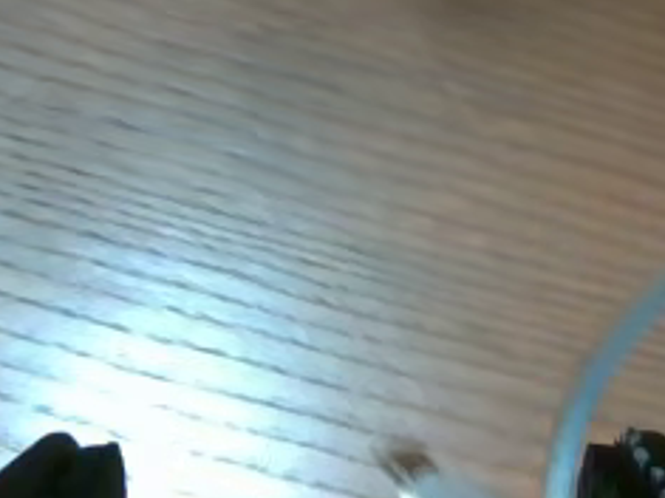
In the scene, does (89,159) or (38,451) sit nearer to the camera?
(38,451)

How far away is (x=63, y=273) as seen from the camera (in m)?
0.19

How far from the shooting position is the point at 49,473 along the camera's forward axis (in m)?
0.09

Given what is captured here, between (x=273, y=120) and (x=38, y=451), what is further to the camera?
(x=273, y=120)

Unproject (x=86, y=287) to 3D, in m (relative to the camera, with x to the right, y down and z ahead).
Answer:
(-0.050, 0.007, 0.190)

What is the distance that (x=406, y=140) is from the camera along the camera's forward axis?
186 mm

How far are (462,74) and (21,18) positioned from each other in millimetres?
85

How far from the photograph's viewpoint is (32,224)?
0.18 meters

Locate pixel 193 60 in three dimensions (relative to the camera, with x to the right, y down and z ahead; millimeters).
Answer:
(-27, -36, 175)

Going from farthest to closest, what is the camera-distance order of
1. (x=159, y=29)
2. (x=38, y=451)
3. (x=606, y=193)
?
1. (x=606, y=193)
2. (x=159, y=29)
3. (x=38, y=451)

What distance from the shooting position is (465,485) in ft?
0.72

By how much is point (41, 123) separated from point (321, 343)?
0.242 ft

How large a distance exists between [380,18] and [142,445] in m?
0.10

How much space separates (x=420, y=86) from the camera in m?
0.18

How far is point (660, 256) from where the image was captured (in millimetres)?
202

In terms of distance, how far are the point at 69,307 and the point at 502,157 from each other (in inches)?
3.71

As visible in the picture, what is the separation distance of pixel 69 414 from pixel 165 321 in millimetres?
30

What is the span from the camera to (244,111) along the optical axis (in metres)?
0.18

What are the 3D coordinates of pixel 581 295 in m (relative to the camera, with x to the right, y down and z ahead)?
(0.055, 0.010, 0.203)

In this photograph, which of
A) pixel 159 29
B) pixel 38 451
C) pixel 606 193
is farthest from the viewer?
pixel 606 193

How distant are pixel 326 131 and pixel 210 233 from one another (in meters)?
0.03

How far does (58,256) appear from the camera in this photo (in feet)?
0.61

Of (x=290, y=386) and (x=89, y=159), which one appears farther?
(x=290, y=386)
